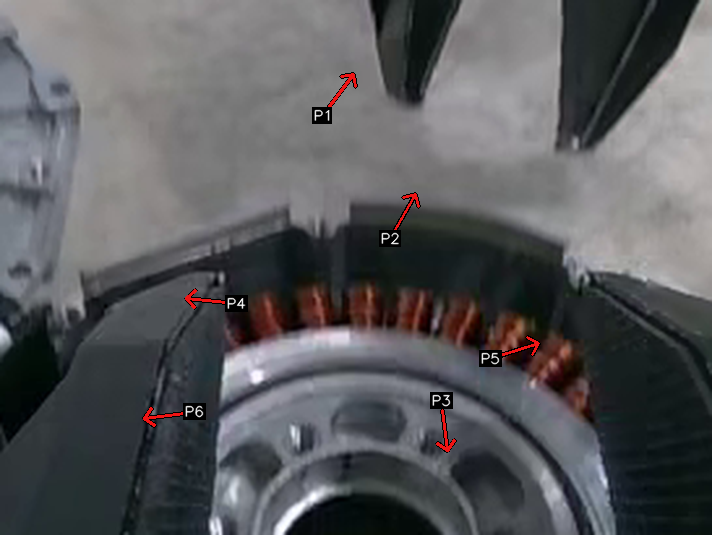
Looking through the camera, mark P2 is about 6.9 inches away.
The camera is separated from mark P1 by 8.0 inches.
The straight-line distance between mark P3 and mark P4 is 1.5 inches.
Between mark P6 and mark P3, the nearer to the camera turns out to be mark P6.
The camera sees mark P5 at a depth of 5.0 inches.
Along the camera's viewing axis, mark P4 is 4.5 inches out.
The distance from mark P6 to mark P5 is 2.3 inches.
